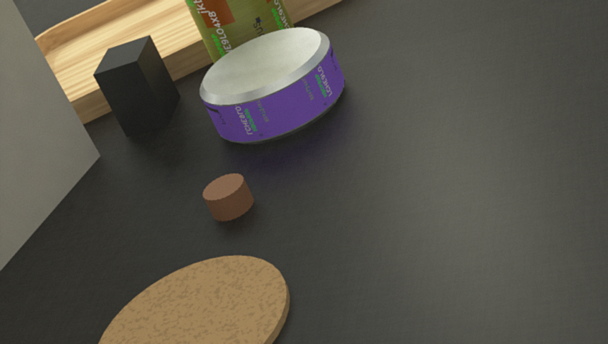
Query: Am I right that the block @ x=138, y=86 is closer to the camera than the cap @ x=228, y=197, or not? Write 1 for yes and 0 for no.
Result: 0
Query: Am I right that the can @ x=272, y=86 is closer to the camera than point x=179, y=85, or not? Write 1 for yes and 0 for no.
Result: 1
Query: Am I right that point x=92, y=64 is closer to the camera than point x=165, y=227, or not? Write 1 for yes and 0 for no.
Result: 0
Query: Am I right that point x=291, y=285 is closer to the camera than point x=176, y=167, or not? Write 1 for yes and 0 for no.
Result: 1
